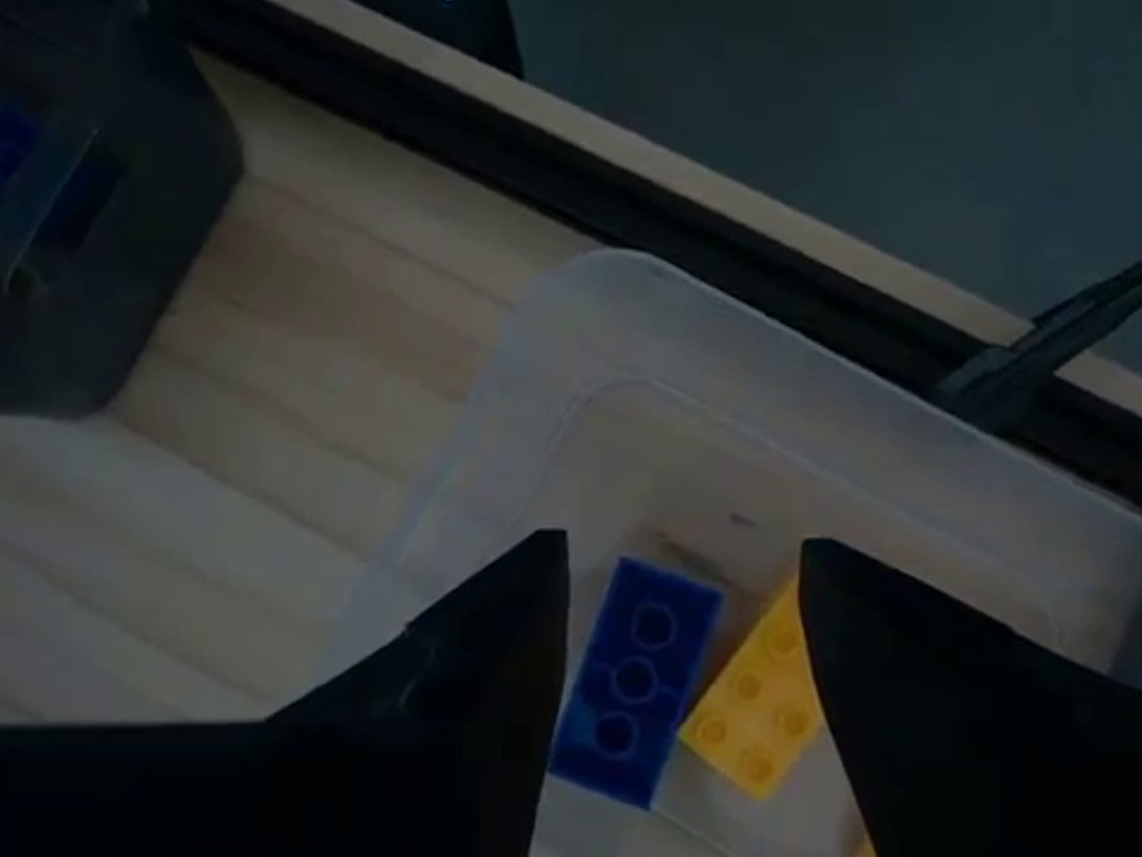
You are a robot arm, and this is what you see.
(1) In photo terms, if a rope tied to the yellow brick at pixel (752,723) is pulled leftwards, does the yellow brick at pixel (752,723) move toward the centre or away from the centre?
Solution: Toward the centre
(2) Does hugging the left side of the frame give more or less clearance from the yellow brick at pixel (752,723) than hugging the right side?
Solution: More
